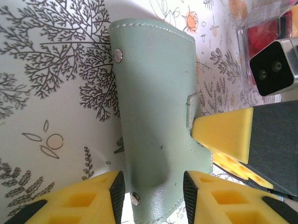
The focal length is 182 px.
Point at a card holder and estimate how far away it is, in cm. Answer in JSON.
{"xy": [153, 107], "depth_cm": 9.2}
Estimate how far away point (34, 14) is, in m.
0.074
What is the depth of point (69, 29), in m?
0.084
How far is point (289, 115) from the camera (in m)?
0.105
